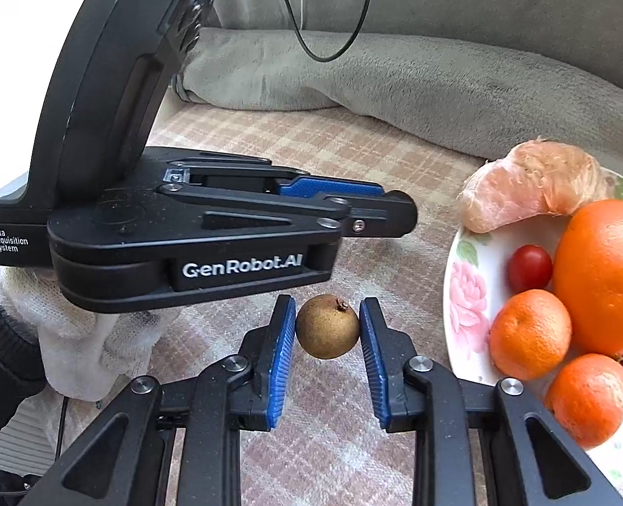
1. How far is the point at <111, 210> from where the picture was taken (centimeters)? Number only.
6.8
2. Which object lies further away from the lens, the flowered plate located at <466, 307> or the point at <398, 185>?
point at <398, 185>
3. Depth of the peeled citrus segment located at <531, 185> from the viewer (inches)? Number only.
4.5
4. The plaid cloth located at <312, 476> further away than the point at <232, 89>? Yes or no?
No
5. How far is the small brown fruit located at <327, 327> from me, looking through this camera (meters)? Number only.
0.114
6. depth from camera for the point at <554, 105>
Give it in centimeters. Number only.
13.0
